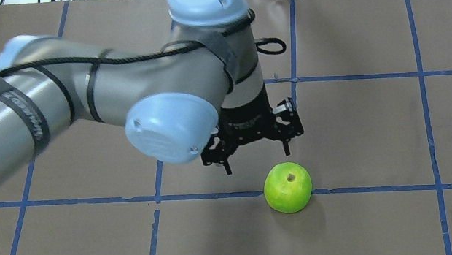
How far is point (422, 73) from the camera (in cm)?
97.4
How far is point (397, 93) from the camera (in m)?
0.95
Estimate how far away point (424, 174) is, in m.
0.88
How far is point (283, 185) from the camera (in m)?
0.82
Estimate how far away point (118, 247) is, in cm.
86.2
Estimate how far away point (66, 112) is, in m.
0.47
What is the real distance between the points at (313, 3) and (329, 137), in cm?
32.2
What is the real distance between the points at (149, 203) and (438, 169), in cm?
50.8
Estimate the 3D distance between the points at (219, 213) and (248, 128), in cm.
26.2
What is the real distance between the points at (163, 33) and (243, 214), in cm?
44.4
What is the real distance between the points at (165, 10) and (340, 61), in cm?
39.7
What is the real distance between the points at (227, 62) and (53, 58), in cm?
16.0
